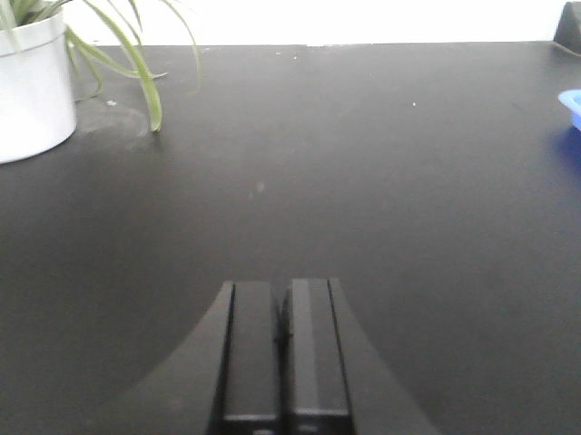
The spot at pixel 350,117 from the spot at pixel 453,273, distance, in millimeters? About 276mm, straight-line.
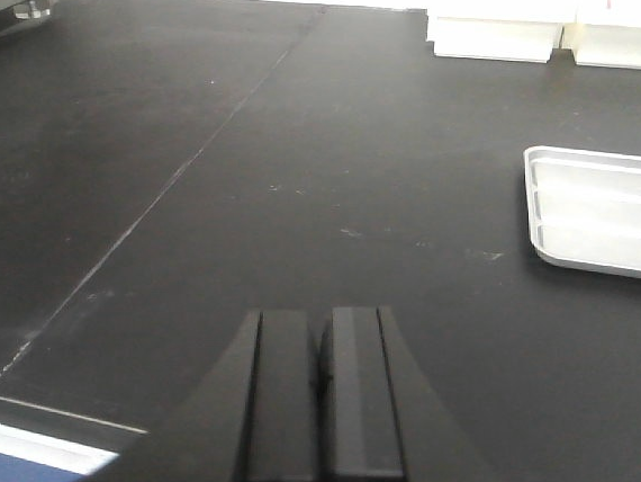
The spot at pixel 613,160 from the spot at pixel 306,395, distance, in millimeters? About 428mm, straight-line.
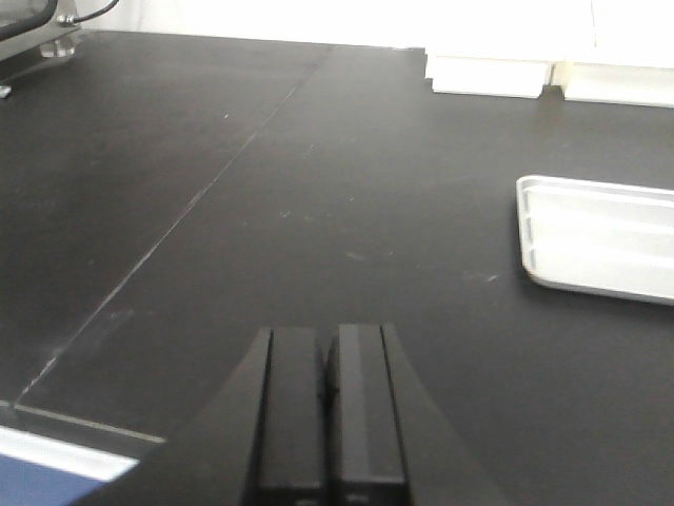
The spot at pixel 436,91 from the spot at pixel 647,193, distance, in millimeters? About 307mm, straight-line.
